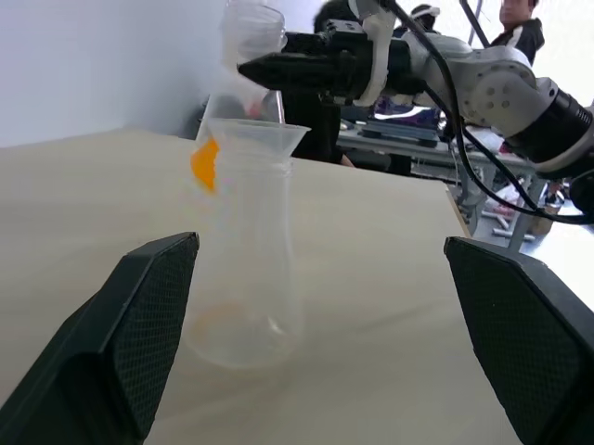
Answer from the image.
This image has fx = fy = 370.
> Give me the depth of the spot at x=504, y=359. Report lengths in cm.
The camera is 7.2 centimeters from the spot at x=504, y=359.
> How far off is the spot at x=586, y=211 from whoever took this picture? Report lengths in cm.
31.0 centimeters from the camera.
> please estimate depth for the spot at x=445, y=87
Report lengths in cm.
About 29.0 centimeters.
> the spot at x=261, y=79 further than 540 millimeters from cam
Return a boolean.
false
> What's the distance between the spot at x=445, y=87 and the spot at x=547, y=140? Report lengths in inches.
Approximately 3.8 inches.
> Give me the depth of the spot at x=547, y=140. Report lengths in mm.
298 millimeters, roughly.
